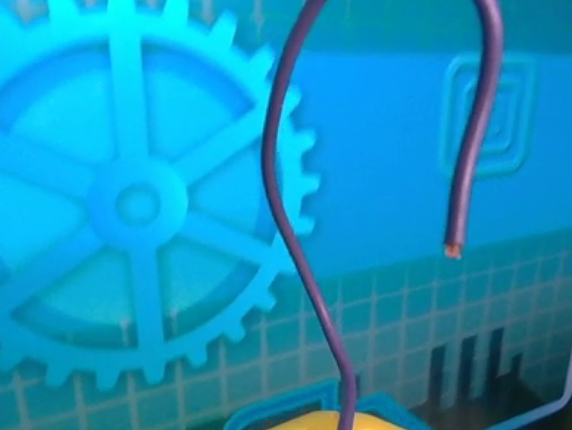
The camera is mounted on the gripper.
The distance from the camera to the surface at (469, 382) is 62.9 cm.
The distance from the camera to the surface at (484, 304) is 60.3 cm.
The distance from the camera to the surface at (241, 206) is 45.0 cm.
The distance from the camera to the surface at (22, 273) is 39.3 cm.
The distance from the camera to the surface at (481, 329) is 61.2 cm.
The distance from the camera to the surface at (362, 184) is 49.3 cm.
